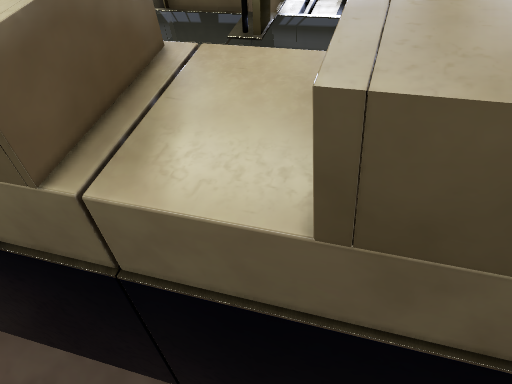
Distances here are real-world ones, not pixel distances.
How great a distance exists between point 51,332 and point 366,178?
5.175 feet

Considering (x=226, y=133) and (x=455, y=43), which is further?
(x=226, y=133)

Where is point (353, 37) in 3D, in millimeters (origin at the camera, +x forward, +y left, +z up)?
(675, -150, 238)

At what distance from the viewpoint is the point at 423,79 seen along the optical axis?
0.579 m

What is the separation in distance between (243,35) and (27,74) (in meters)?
0.920

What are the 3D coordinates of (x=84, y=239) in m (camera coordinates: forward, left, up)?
(1.128, 0.442, -0.122)

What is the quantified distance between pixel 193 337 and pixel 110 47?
0.869 meters

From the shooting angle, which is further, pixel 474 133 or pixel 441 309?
pixel 441 309

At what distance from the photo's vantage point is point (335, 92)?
589 millimetres

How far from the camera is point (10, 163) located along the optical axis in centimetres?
97.6

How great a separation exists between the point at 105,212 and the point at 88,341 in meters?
0.923

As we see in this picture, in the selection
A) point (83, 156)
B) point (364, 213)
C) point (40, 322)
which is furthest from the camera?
point (40, 322)

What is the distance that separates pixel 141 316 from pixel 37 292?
0.409 metres

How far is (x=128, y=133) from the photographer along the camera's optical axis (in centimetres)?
115.0

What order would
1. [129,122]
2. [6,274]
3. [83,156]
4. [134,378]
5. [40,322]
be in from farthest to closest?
[134,378], [40,322], [6,274], [129,122], [83,156]

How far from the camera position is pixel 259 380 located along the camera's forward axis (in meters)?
1.416

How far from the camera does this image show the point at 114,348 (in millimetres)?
1652

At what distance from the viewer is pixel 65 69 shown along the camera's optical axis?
1.043 m

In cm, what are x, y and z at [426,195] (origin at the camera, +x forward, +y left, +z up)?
(67.0, -26.1, -0.5)

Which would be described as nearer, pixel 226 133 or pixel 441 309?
pixel 441 309

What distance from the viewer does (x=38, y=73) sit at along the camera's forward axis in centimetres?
96.8

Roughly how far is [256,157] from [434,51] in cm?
48.4

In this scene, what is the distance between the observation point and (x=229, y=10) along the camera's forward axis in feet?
6.250
